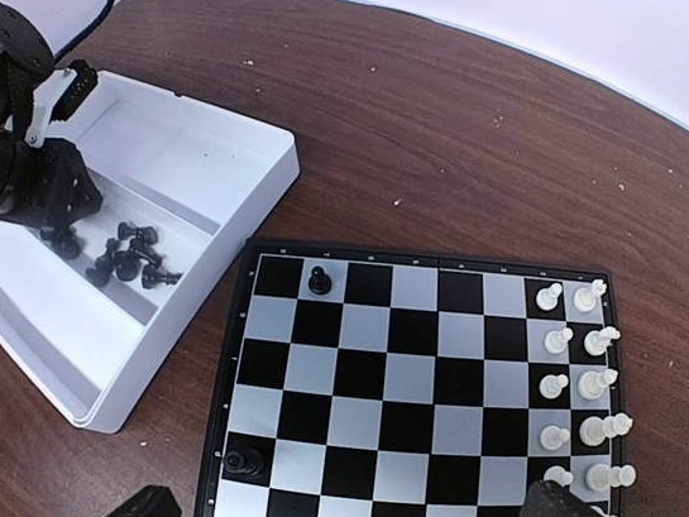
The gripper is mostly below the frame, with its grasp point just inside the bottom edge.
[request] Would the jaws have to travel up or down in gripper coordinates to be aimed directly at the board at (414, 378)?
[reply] Go down.
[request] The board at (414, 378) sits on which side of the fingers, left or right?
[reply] Confirmed: right.
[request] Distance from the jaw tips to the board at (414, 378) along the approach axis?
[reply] 0.158 m along the approach axis.
